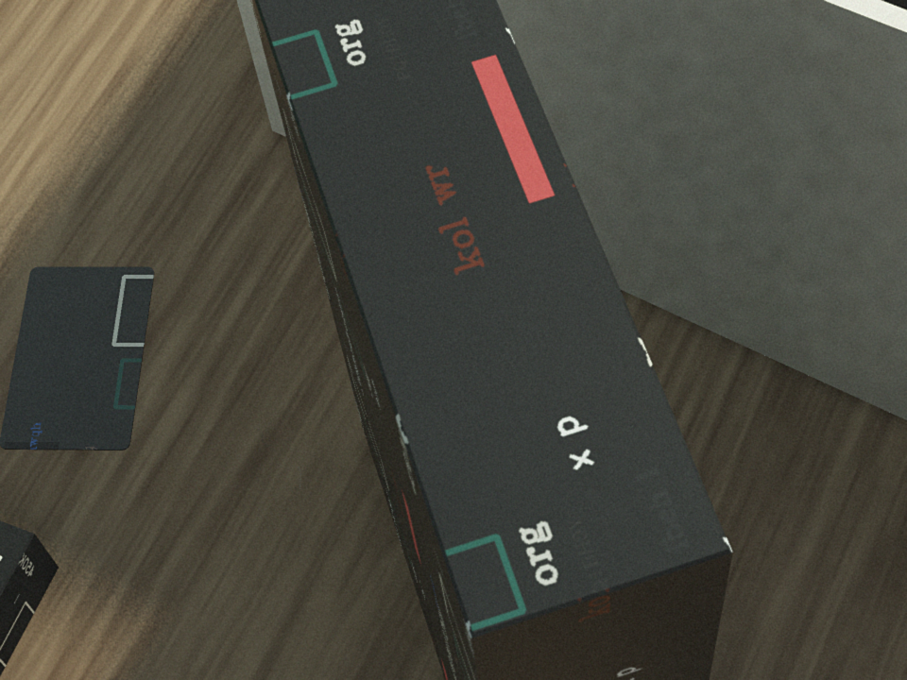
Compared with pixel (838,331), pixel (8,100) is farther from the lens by 137 millimetres.
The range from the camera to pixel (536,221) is 413 millimetres.
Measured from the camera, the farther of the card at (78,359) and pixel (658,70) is the card at (78,359).
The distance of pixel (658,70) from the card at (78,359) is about 284 millimetres.
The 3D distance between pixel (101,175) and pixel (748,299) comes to 292 millimetres.
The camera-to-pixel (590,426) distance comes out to 386 millimetres.
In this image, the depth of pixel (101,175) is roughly 779 millimetres.
